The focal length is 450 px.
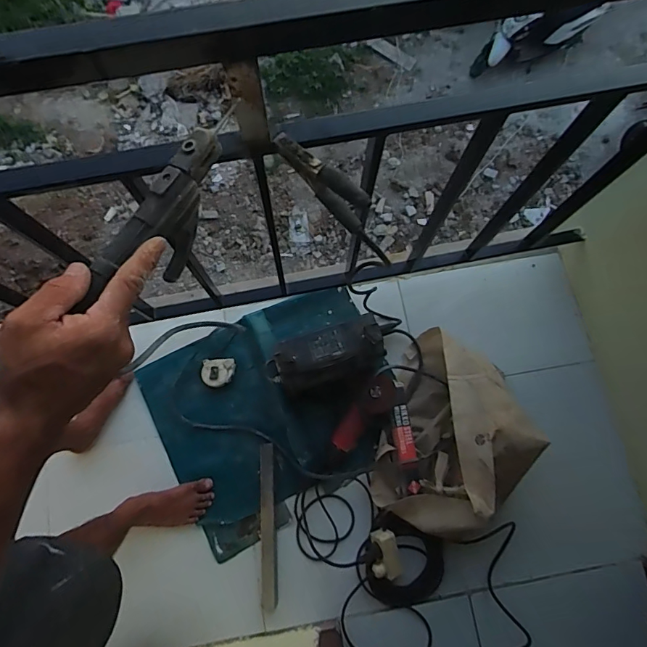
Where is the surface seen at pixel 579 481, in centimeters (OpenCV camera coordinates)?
(69.0, 42.8, 121.2)

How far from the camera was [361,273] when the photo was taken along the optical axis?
1.16 meters

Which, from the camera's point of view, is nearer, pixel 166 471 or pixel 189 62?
pixel 189 62

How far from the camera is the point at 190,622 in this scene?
3.483 feet

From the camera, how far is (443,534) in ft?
3.44

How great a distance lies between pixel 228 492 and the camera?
1.14 m

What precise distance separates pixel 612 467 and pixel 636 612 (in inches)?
13.07

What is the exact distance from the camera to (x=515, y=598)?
108.4cm

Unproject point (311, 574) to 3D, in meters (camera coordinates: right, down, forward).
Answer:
(-0.029, 0.598, 1.072)

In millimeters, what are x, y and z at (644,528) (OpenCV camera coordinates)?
(795, 508, 1113)

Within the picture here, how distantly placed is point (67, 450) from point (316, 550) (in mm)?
657

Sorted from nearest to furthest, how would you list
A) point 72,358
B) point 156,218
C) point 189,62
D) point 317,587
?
point 72,358 → point 156,218 → point 189,62 → point 317,587

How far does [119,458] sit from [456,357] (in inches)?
34.94

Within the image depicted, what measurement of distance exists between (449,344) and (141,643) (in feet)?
3.38

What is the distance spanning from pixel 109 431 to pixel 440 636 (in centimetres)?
96.7

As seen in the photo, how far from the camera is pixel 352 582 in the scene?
3.440 ft

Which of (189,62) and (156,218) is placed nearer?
(156,218)

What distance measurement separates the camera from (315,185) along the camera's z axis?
1.841ft

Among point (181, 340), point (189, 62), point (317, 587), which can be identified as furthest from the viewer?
point (181, 340)

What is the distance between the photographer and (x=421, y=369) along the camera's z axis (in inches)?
47.17

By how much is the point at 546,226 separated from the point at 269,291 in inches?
27.57

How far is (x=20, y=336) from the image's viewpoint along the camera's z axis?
293 millimetres

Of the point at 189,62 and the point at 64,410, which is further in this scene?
the point at 189,62
